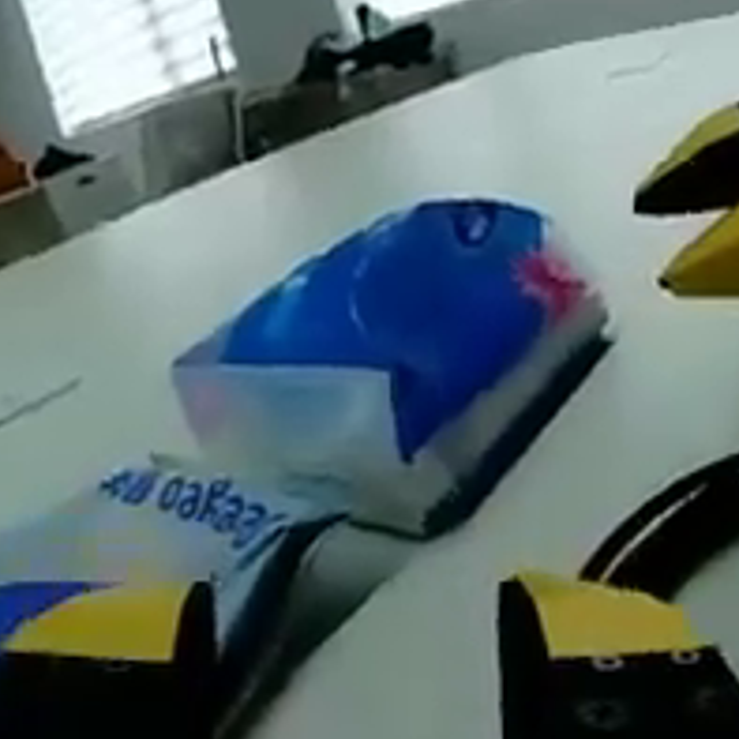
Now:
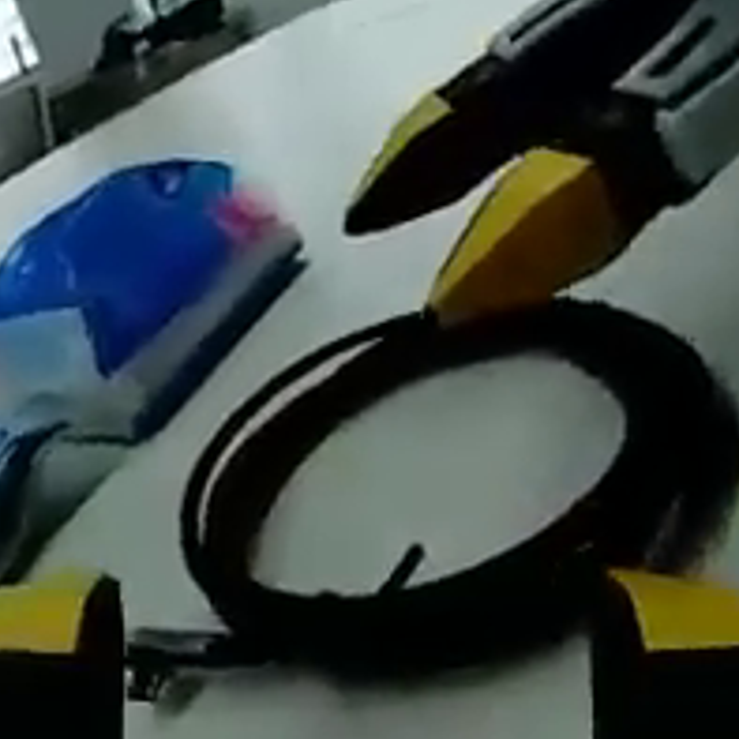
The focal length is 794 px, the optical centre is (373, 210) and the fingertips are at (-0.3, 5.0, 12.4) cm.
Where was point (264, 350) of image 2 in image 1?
[574, 445]
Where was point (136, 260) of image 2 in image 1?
[438, 319]
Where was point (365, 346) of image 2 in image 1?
[728, 466]
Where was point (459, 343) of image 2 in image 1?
out of view
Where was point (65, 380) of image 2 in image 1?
[352, 459]
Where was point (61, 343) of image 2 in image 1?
[348, 410]
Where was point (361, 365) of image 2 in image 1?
[722, 492]
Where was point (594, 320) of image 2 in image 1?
out of view
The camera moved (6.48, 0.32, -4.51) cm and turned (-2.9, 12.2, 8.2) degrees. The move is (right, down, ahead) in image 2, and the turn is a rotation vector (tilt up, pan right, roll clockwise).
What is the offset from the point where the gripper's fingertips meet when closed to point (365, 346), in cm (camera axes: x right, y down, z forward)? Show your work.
In image 1: (728, 466)
Lens distortion: too large to triangulate
Depth by eye ≈ 25.9 cm
Right of the camera = (x − centre x) × depth / focal length = (365 − 373) × 25.9 / 794 = -0.3 cm
Down from the camera = (y − centre y) × depth / focal length = (346 − 210) × 25.9 / 794 = 4.4 cm
Offset = (right, down, depth) − fingertips = (-0.3, 4.4, 25.9) − (-0.3, 5.0, 12.4) = (0.0, -0.6, 13.5) cm
If I closed now, would that point be between the fingertips? no
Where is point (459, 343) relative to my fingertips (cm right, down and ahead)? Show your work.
In image 1: out of view, so can't triangulate
Depth by eye ≈ 24.3 cm
Right of the camera = (x − centre x) × depth / focal length = (459 − 373) × 24.3 / 794 = 2.6 cm
Down from the camera = (y − centre y) × depth / focal length = (343 − 210) × 24.3 / 794 = 4.1 cm
Offset = (right, down, depth) − fingertips = (2.6, 4.1, 24.3) − (-0.3, 5.0, 12.4) = (2.9, -0.9, 11.9) cm
If I closed now, would that point be between the fingertips? no
